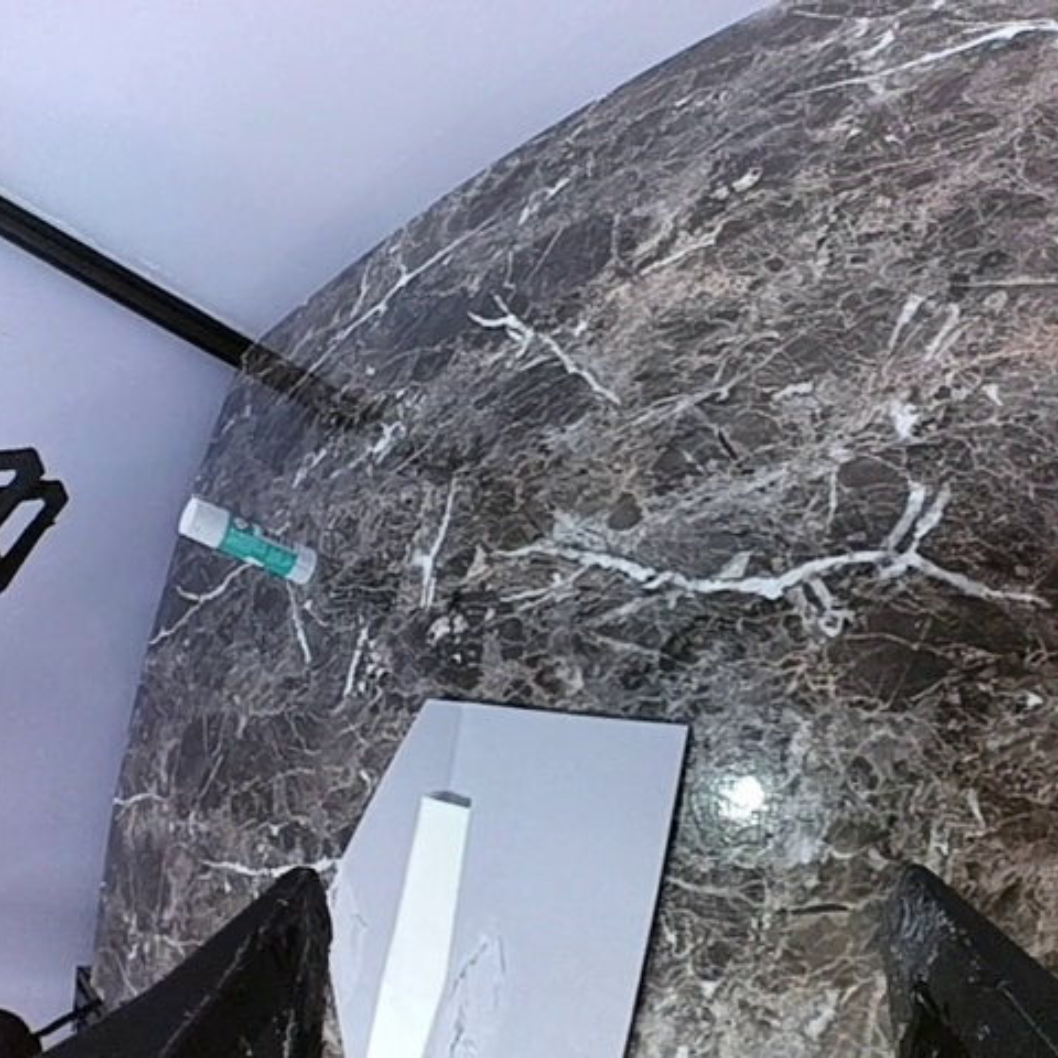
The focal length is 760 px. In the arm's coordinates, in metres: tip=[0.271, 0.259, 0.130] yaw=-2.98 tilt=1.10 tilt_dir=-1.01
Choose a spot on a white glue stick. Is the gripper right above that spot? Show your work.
White glue stick: at (206, 523)
Spot straight below the gripper: (884, 901)
Offset right in the picture ≈ -0.329 m
Offset up in the picture ≈ 0.201 m
Picture right, in the arm's axes = (cos(yaw), sin(yaw)) = (cos(-2.98), sin(-2.98)) = (-0.987, -0.161)
Picture up, in the arm's axes = (-sin(yaw), cos(yaw)) = (0.161, -0.987)
Move = offset right × picture right + offset up × picture up = -0.329 × (-0.987, -0.161) + 0.201 × (0.161, -0.987) = (0.357, -0.145) m
New position = tip + move = (0.271, 0.259) + (0.357, -0.145) = (0.628, 0.114) m
Length of the move = √(0.357² + (-0.145)²) = 0.385 m
Lined up (within 0.02 m)? 0.385 ≥ 0.02, so no
